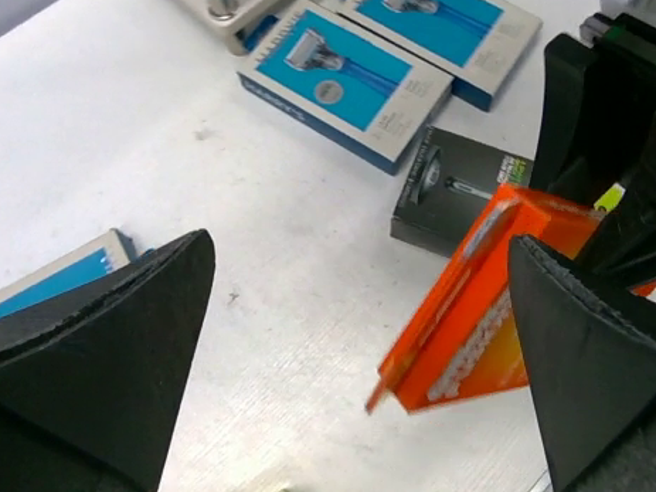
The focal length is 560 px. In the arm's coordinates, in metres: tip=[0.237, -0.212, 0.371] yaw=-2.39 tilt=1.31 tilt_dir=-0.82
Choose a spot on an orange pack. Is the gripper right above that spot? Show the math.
Orange pack: pixel (458, 352)
Spot straight below the gripper: (377, 368)
Gap right in the image ≈ 0.035 m
Gap up in the image ≈ -0.019 m (measured parallel to the ground, though from here the point appears above the landing spot)
Image right, in the arm's axes = (cos(yaw), sin(yaw)) = (cos(-2.39), sin(-2.39)) = (-0.731, -0.683)
Image up, in the arm's axes = (-sin(yaw), cos(yaw)) = (0.683, -0.731)
Move = gap right × image right + gap up × image up = 0.035 × (-0.731, -0.683) + (-0.019) × (0.683, -0.731) = (-0.039, -0.010) m
Goal = tip + move = (0.237, -0.212) + (-0.039, -0.010) = (0.198, -0.222) m
Length of the move = √((-0.039)² + (-0.010)²) = 0.040 m
Lined up (within 0.02 m)? 0.040 ≥ 0.02, so no
